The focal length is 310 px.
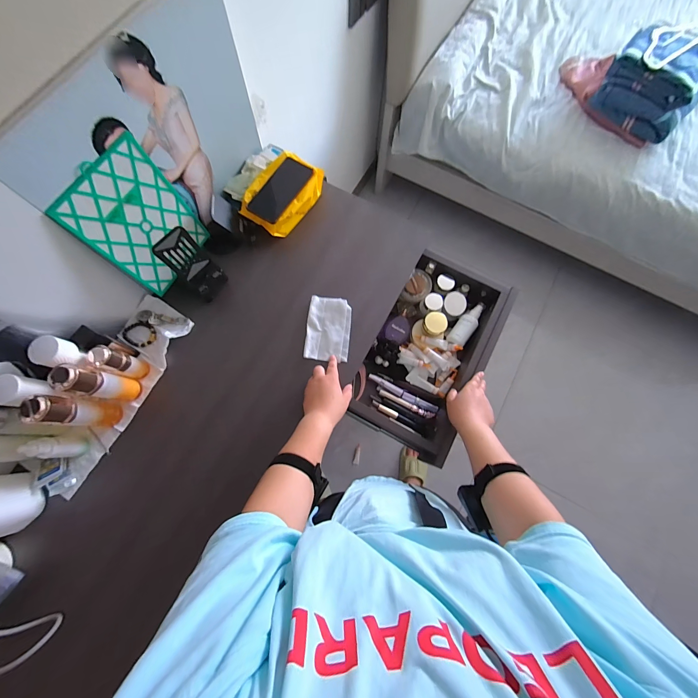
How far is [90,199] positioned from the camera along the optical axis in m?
0.463

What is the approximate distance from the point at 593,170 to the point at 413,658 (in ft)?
4.963

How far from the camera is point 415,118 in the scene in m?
1.227

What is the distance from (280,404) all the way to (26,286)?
0.425 m

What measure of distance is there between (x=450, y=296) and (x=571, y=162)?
920mm

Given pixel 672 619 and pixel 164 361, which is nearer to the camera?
pixel 164 361

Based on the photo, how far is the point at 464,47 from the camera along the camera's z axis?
1.210 metres

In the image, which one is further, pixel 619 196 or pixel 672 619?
pixel 672 619

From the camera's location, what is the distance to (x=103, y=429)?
0.597m

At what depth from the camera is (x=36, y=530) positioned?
549 mm

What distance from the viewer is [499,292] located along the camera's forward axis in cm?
72.6

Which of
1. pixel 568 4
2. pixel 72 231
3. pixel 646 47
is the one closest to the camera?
pixel 72 231

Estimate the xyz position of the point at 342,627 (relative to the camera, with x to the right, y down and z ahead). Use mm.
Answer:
(-5, 202, 225)

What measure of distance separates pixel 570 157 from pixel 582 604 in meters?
1.461

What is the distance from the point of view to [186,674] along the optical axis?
0.617 feet

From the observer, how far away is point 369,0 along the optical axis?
3.057 ft

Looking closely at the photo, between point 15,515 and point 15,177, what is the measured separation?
52.2 centimetres

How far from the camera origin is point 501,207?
1.410 metres

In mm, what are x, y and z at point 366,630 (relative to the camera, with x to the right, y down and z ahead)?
(12, 200, 220)

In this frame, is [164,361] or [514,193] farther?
[514,193]

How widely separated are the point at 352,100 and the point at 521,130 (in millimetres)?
661

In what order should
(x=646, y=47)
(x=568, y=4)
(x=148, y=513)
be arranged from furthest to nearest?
(x=568, y=4) > (x=646, y=47) > (x=148, y=513)

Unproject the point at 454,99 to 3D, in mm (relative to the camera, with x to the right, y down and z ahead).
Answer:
(398, -940, 1169)
